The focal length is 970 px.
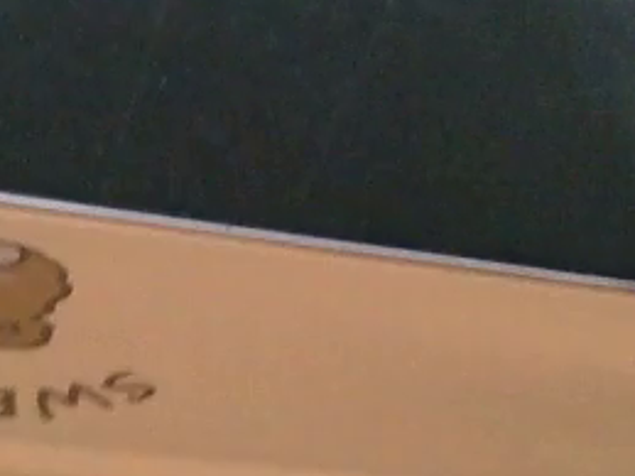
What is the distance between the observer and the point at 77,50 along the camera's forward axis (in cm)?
9.1

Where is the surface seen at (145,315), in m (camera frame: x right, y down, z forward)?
(-0.011, 0.005, 0.062)

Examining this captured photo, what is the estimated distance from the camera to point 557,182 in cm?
9.9

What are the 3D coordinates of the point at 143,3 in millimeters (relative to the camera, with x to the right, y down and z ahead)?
(-17, -22, 90)

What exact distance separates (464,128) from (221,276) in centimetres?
3.6

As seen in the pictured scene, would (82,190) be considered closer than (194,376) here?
No

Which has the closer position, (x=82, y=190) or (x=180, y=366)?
(x=180, y=366)

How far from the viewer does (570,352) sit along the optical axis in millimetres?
69

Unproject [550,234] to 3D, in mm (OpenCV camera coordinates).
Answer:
(24, -1, 101)

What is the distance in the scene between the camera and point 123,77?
9.2 cm

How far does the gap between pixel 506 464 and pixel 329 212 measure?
1.95 inches

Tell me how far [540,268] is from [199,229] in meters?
0.036

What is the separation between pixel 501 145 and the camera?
3.85 inches

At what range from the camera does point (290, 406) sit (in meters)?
0.053

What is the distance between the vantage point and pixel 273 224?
3.84 inches

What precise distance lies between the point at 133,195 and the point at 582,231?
4.6cm

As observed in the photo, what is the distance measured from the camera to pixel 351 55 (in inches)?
3.70

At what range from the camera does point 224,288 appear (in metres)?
0.070

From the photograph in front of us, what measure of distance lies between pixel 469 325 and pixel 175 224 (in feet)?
0.117

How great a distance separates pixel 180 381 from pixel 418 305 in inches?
1.00
